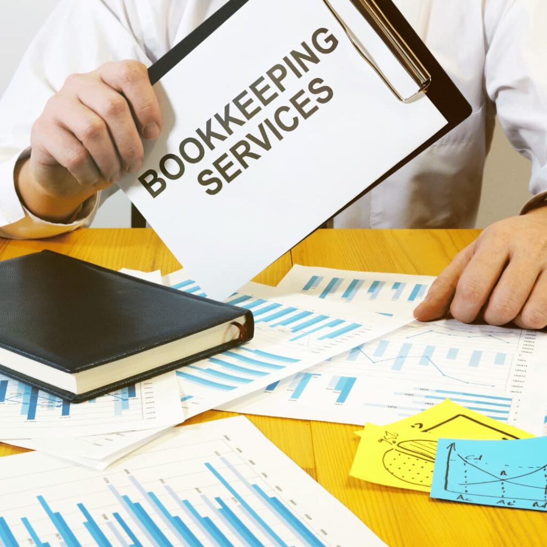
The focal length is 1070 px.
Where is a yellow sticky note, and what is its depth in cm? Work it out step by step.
Location: (418, 443)
Edge pixels: (349, 471), (515, 427)
Apparent size = sqrt((515 - 349)^2 + (471 - 427)^2) = 172 px
True size ≈ 10.0 cm
Distance from the camera = focal length * true size / apparent size = 1070 * 10.0 / 172 = 62.2 cm
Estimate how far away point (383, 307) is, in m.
0.819
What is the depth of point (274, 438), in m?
0.633
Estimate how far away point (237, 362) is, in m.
0.714
